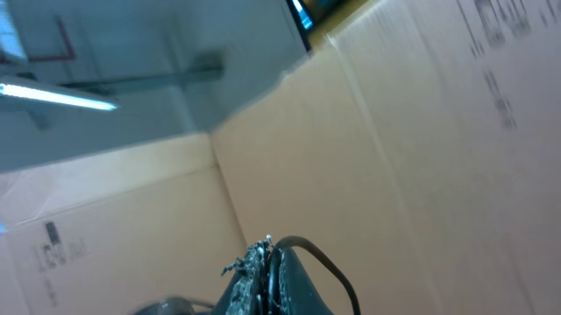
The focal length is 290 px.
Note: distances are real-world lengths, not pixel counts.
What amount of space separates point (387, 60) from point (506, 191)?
0.256 m

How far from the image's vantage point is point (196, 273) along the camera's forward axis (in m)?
1.048

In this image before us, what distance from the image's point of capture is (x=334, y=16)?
290.0 cm

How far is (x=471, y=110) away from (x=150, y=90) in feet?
15.132

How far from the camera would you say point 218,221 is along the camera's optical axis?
115.2 cm

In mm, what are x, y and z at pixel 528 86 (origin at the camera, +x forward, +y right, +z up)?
(335, 297, 84)

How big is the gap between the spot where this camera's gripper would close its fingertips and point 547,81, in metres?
0.400

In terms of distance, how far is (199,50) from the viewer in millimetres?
4079

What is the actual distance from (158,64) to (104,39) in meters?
0.731

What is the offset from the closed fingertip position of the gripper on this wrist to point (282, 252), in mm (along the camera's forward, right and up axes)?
(-10, 2, 6)

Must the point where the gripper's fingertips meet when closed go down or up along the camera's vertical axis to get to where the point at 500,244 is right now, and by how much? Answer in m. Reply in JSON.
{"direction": "down", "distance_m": 0.092}

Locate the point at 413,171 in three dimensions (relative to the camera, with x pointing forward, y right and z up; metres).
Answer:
(0.478, 0.228, -0.025)

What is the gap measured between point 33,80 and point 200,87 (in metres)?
2.155

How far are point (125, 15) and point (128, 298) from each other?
3.862 metres

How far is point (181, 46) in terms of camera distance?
4.136 metres

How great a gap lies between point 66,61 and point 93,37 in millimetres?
468

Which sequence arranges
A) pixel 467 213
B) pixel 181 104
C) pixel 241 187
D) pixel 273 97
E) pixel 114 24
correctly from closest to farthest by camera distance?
pixel 467 213 → pixel 273 97 → pixel 241 187 → pixel 114 24 → pixel 181 104

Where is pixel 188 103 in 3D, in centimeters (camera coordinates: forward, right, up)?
(460.4, -146.3, 85.6)

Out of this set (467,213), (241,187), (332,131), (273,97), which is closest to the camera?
(467,213)

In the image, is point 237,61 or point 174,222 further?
point 237,61

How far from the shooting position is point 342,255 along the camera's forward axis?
0.672 meters

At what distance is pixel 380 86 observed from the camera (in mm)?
483

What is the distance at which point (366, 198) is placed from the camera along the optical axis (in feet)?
1.874

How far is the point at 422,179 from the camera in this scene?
470mm

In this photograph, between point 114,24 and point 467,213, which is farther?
point 114,24

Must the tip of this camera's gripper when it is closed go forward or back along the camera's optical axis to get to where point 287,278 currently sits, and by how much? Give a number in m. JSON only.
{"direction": "back", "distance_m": 0.025}

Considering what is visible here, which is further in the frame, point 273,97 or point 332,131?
point 273,97
